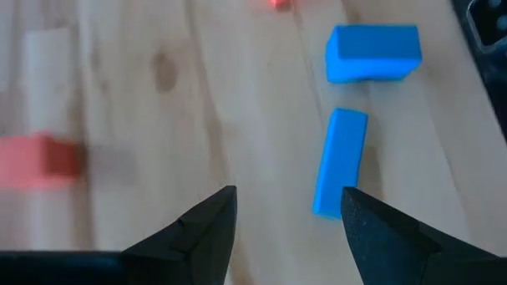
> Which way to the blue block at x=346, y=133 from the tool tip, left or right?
Confirmed: right.
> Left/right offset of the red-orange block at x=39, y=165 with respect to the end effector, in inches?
Approximately 6.2 inches left.
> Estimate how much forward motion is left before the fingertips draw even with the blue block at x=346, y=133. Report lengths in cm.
The blue block at x=346, y=133: 8.8 centimeters.
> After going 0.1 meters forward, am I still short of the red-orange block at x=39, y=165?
No.
